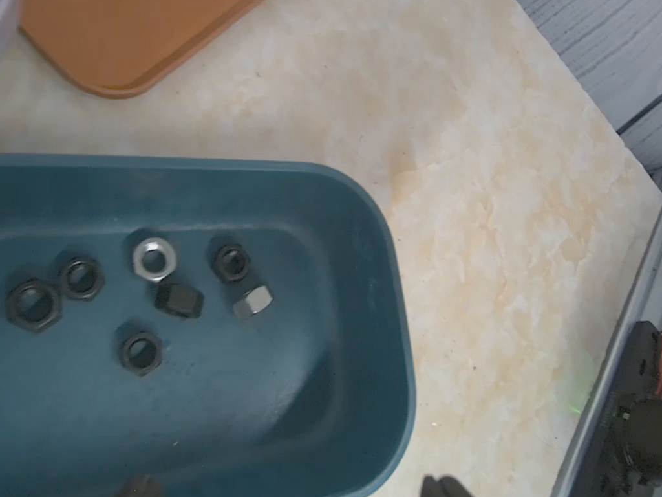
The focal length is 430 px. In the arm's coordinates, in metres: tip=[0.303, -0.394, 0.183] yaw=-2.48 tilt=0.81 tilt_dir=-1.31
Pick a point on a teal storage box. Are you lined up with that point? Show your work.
Teal storage box: at (113, 437)
Going straight down, the gripper lands at: (166, 411)
Error right in the image ≈ -0.027 m
Error up in the image ≈ -0.011 m
Image right, in the arm's axes = (cos(yaw), sin(yaw)) = (cos(-2.48), sin(-2.48)) = (-0.789, -0.614)
Image up, in the arm's axes = (-sin(yaw), cos(yaw)) = (0.614, -0.789)
Move = error right · image right + error up · image up = -0.027 · (-0.789, -0.614) + (-0.011) · (0.614, -0.789) = (0.015, 0.025) m
Goal = tip + move = (0.303, -0.394) + (0.015, 0.025) = (0.318, -0.369) m
Distance to move = √(0.015² + 0.025²) = 0.029 m
Lined up (within 0.02 m)? 0.029 ≥ 0.02, so no
